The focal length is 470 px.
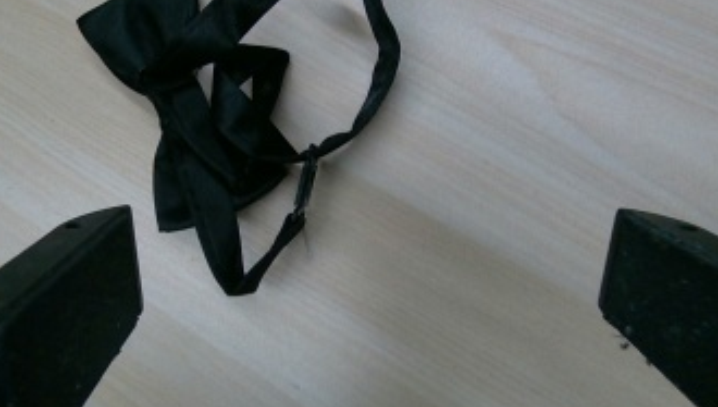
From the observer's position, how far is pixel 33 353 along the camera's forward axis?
0.195 feet

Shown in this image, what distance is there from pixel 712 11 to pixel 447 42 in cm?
8.8

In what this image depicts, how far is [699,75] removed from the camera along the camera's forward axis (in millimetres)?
166

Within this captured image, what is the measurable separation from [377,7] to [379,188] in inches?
2.47

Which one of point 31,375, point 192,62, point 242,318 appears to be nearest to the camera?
point 31,375

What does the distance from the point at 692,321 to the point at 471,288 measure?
0.093m

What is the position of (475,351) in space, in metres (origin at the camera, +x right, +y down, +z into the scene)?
(0.039, 0.050, 0.165)

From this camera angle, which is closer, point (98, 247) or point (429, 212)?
point (98, 247)

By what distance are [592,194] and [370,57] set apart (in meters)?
0.091

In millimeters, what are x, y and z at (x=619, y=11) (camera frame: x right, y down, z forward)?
(91, -67, 170)

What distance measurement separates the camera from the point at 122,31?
0.172m

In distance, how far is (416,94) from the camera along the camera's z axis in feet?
0.571

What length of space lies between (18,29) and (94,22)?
0.169 ft

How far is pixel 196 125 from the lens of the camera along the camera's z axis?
156mm

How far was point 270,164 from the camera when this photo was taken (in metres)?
0.169

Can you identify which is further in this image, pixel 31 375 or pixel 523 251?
pixel 523 251

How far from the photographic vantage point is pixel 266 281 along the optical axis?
173 mm

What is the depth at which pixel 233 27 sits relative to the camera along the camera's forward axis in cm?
14.8

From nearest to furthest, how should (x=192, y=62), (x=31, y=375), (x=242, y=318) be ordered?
(x=31, y=375)
(x=192, y=62)
(x=242, y=318)

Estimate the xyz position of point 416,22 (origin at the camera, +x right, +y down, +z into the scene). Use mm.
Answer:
(21, -67, 176)

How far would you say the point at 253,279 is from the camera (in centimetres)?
15.6

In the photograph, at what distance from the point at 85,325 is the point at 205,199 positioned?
9.1 cm

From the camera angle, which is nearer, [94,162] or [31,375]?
[31,375]
